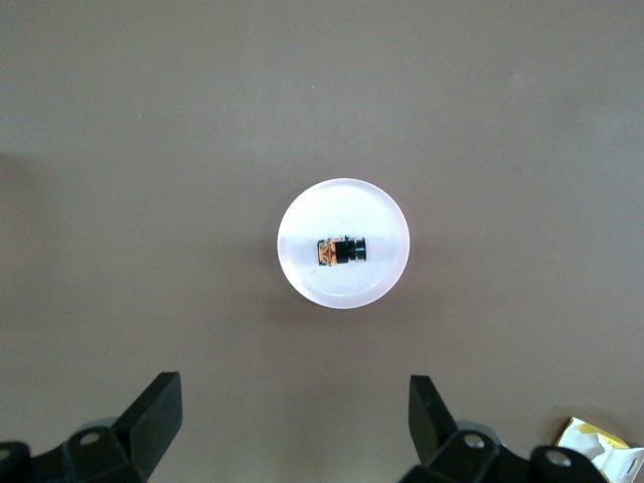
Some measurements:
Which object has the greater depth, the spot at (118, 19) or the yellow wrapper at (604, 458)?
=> yellow wrapper at (604, 458)
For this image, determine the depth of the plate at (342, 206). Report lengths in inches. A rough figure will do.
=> 22
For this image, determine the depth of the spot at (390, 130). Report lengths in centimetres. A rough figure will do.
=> 54
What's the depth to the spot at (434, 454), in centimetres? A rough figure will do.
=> 11
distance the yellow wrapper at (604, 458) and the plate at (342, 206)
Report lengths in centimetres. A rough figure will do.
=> 56
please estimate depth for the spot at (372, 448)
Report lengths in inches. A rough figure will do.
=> 24
